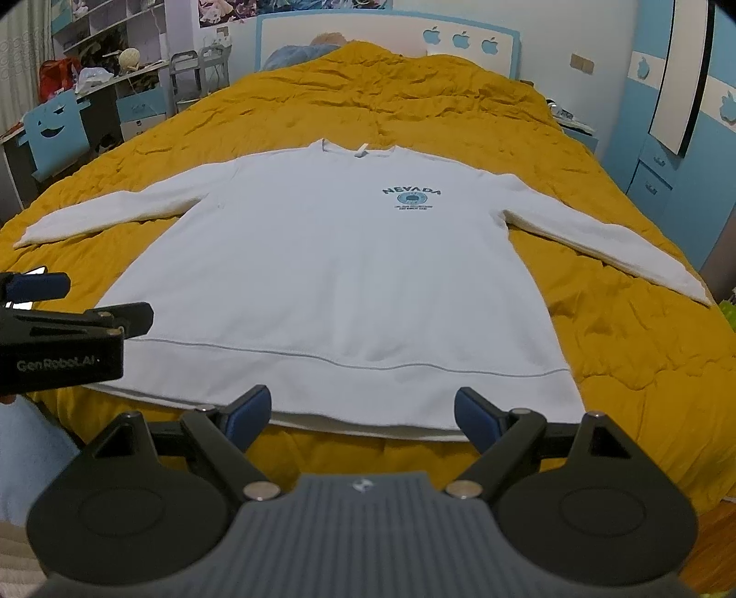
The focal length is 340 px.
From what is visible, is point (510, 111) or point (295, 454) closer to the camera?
point (295, 454)

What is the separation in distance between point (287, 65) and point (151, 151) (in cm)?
96.6

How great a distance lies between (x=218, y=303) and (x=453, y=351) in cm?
21.6

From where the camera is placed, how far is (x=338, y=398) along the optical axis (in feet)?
0.798

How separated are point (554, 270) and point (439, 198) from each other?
215mm

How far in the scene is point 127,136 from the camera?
1748mm

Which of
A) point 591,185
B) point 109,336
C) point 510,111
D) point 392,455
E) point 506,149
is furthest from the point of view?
point 510,111

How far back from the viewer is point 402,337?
0.290m

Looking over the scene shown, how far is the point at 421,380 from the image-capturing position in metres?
0.255

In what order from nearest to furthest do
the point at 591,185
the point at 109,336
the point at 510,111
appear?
the point at 109,336
the point at 591,185
the point at 510,111

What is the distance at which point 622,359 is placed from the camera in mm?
287

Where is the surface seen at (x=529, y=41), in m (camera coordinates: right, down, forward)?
(0.965, -1.568, 1.359)

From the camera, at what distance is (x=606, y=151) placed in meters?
1.696

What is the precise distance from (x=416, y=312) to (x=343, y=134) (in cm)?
64.0

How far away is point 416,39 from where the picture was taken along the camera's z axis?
1490 mm

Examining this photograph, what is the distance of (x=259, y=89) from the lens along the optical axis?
1.115 meters

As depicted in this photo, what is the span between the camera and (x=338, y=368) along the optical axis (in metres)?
0.263

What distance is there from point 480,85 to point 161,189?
4.365ft

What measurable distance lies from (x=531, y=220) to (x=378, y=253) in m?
0.257

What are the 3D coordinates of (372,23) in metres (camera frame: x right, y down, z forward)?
(0.049, -1.654, 1.470)

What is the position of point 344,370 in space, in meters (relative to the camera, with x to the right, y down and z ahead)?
(-0.015, 0.046, 0.262)

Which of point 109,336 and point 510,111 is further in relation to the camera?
point 510,111

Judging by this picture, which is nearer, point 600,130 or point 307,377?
point 307,377
